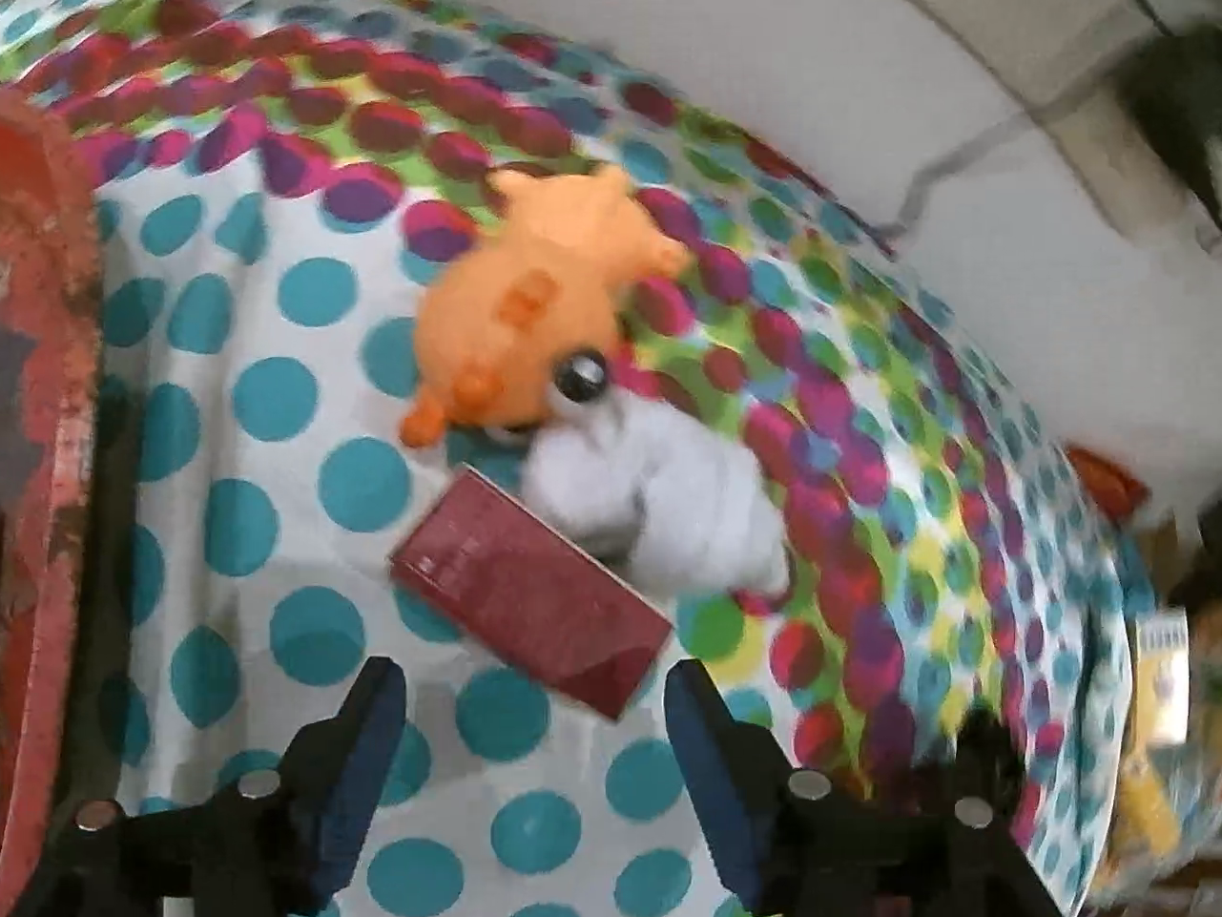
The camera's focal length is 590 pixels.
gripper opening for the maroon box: 2.9 centimeters
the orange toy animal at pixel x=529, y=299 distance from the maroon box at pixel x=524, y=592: 6.0 centimeters
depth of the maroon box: 12.3 centimeters
